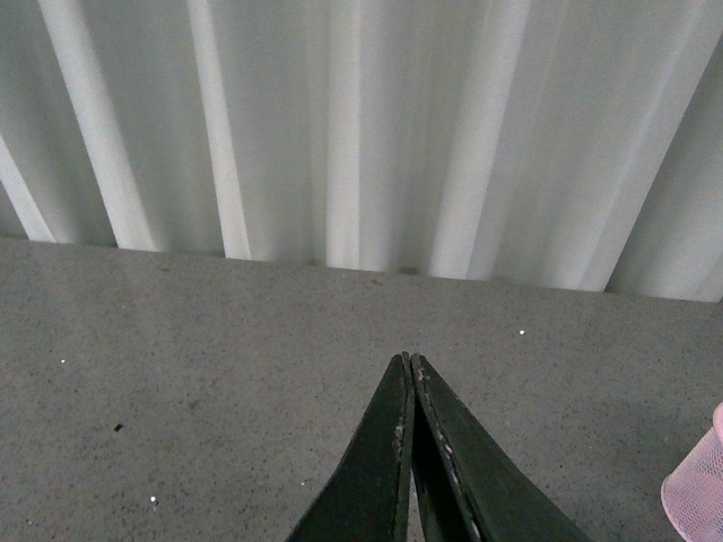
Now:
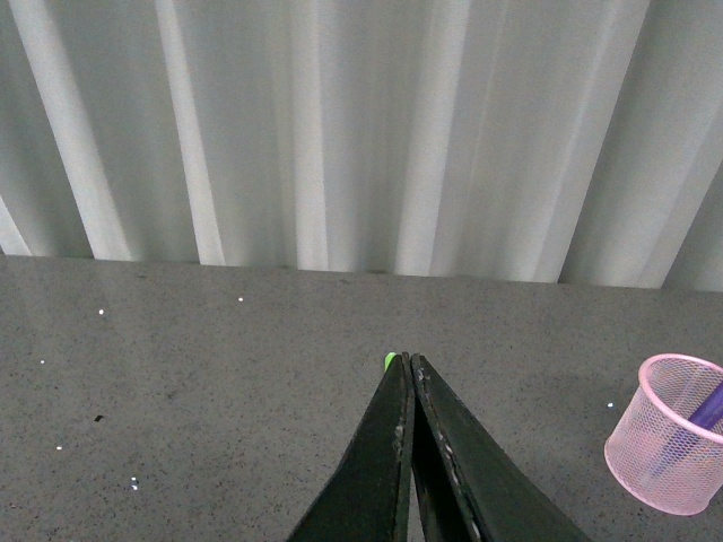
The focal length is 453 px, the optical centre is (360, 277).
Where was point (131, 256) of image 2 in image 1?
[155, 247]
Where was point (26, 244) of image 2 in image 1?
[50, 230]
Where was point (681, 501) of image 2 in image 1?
out of view
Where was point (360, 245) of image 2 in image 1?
[394, 243]
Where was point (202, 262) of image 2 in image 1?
[228, 256]
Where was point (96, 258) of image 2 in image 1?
[120, 247]
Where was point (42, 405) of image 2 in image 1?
[61, 410]
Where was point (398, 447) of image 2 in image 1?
on the gripper
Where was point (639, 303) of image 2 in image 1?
[696, 318]
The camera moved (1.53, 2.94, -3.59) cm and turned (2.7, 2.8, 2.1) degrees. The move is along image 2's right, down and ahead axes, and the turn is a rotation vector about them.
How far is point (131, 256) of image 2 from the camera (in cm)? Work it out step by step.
Same point in image 1: (155, 247)
Lens distortion: small
Without the rotation = (155, 247) rotated by (-2.7, -2.8, -2.1) degrees = (127, 276)
Disparity in y = 276 − 256 = 20 px
Pixels from centre = 276 − 277 = -1 px
Depth = (focal length × move down − pixels from centre × move ahead) / disparity = (453 × 2.94 − (-1) × (-3.59)) / 20 = (1331.82 − 3.59) / 20 = 1328.23 / 20 = 66.4 cm
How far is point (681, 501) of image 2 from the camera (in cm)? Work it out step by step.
Same point in image 1: out of view, so can't triangulate
Estimated depth ≈ 35.3 cm
